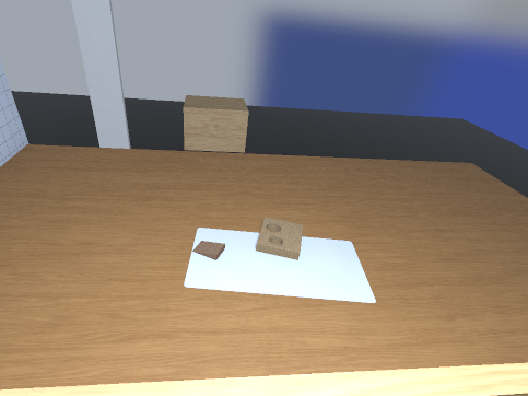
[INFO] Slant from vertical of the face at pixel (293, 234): 90°
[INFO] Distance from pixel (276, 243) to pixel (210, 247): 17.4 cm
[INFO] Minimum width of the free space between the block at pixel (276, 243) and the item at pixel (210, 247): 7.9 cm
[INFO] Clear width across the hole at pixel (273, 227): 4.1 cm
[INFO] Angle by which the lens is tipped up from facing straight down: 58°
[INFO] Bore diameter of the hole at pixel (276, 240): 3.6 cm
